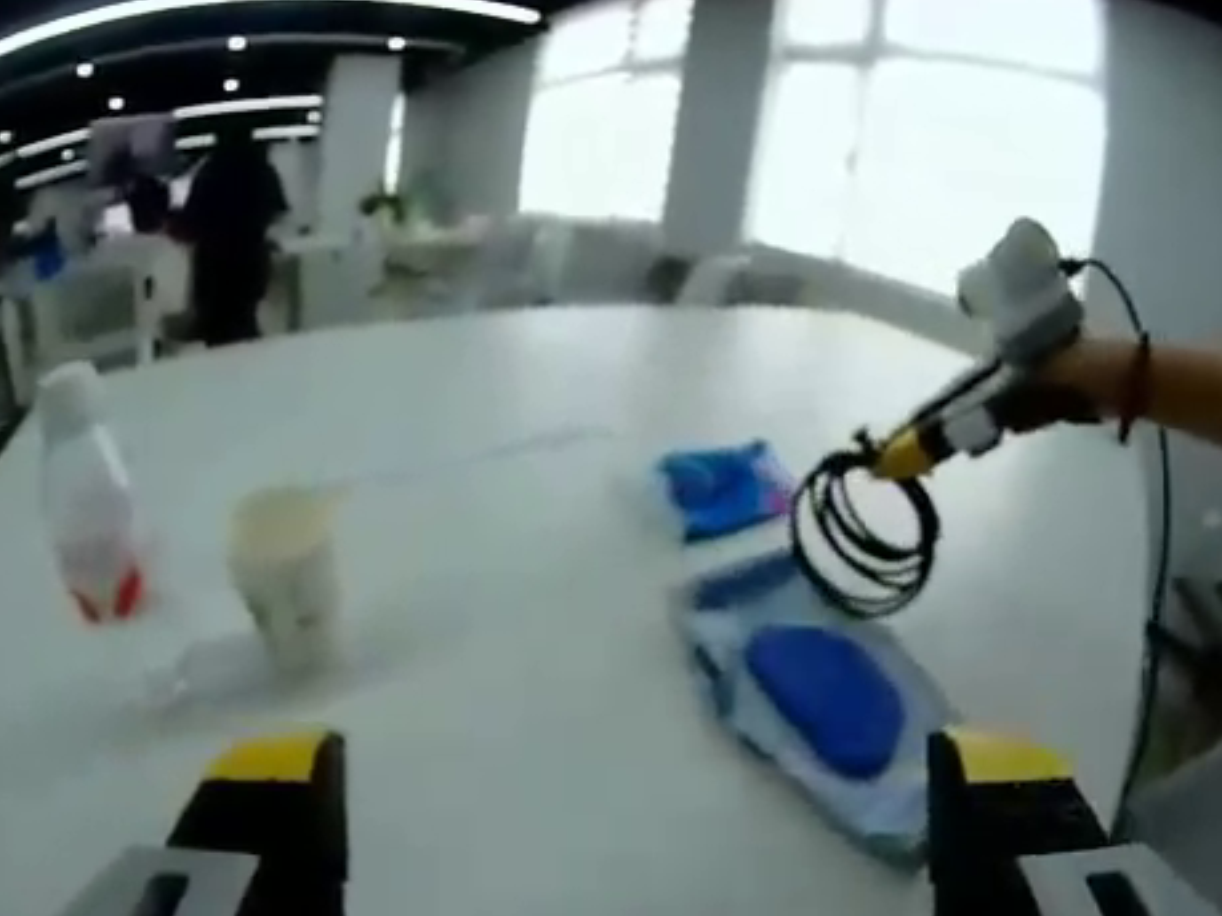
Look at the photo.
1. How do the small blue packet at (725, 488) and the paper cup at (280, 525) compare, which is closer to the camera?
paper cup
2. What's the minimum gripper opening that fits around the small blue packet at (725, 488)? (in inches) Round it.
3
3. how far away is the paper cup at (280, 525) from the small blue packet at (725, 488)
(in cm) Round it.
34
